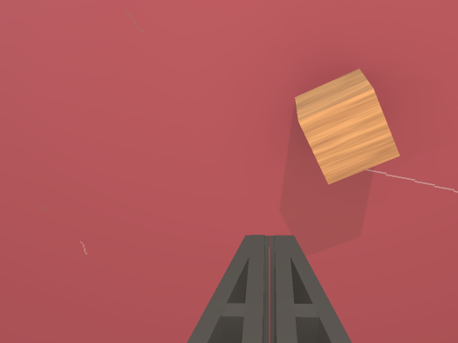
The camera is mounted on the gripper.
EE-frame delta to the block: Right by 1.0 inches, up by 0.2 inches, forward by 2.5 inches.
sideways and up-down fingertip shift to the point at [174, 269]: Left by 1.7 inches, down by 2.9 inches.
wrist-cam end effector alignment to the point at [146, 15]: Left by 1.7 inches, up by 1.5 inches.
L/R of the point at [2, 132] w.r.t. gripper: Left.
